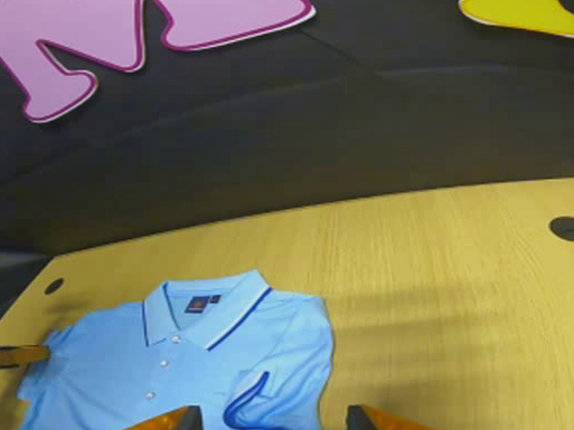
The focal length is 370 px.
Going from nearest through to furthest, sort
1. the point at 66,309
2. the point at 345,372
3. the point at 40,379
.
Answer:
the point at 345,372
the point at 40,379
the point at 66,309

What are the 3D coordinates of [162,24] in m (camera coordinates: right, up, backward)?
(-0.124, 0.237, -0.314)

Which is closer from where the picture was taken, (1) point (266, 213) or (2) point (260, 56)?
(2) point (260, 56)

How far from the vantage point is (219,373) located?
32.3 centimetres

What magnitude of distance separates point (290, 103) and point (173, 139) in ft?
0.535

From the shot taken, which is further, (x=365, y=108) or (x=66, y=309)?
(x=66, y=309)

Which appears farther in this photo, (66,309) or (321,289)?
(66,309)

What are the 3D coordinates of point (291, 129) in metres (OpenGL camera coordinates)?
(0.007, 0.126, -0.446)

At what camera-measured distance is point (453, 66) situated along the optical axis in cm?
35.2

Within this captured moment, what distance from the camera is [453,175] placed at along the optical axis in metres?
0.490

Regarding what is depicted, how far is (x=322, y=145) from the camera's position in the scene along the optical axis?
47.0 centimetres

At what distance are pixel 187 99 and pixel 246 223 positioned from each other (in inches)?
10.44

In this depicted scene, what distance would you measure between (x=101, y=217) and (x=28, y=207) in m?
0.154

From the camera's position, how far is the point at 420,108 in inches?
16.06

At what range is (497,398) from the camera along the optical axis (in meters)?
0.225

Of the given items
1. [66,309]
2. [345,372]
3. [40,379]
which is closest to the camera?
[345,372]

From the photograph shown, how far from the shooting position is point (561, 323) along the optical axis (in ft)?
0.832

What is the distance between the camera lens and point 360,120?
431mm

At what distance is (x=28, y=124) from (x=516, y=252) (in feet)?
2.151

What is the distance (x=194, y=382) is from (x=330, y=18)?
45.4cm

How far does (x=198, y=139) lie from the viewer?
45.7cm

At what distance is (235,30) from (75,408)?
0.541 m

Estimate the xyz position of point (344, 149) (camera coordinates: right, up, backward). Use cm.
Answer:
(7.7, 10.3, -47.3)
